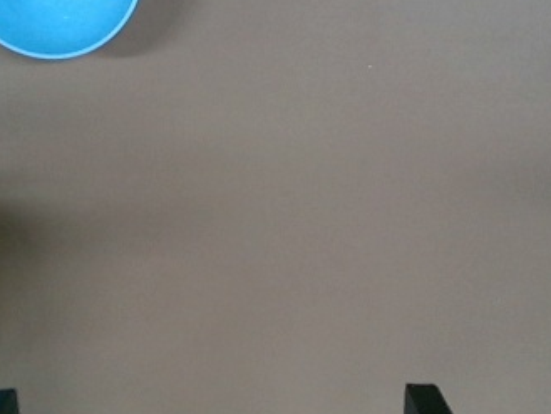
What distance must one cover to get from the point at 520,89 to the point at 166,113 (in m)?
0.290

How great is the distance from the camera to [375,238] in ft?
1.865

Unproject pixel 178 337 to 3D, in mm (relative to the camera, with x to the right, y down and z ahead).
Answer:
(-88, 116, 592)

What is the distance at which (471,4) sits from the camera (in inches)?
19.87

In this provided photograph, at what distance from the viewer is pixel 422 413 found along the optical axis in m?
0.138

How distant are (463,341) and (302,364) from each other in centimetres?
14.8

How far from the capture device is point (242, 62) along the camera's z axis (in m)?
0.512

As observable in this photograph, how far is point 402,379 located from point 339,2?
0.347 metres

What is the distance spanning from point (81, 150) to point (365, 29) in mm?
251

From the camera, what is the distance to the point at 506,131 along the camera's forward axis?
1.777 feet

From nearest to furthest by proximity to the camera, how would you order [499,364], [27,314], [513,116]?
1. [513,116]
2. [27,314]
3. [499,364]

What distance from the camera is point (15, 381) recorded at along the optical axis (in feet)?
1.968

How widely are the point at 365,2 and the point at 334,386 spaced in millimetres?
346

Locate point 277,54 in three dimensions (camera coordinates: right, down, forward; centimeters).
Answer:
(0.1, -12.2, 51.1)

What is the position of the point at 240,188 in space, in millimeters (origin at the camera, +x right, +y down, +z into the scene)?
(-30, -16, 547)

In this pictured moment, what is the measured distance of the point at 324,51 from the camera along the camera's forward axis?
0.511 m

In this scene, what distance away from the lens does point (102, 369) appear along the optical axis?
0.600m

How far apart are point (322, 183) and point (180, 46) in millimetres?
163

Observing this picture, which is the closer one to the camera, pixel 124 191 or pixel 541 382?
pixel 124 191

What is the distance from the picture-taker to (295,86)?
20.47 inches

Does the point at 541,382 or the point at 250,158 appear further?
the point at 541,382

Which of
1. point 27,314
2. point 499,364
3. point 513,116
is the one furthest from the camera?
point 499,364

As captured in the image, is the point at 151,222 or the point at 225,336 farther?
the point at 225,336
